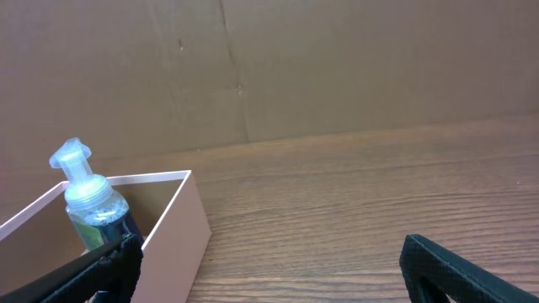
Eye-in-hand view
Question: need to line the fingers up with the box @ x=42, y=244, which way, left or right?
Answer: left

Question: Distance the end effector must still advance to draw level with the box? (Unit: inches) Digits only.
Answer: 6.9

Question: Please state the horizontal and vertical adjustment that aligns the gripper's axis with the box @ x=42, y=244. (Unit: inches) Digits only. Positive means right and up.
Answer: -10.7, -6.6

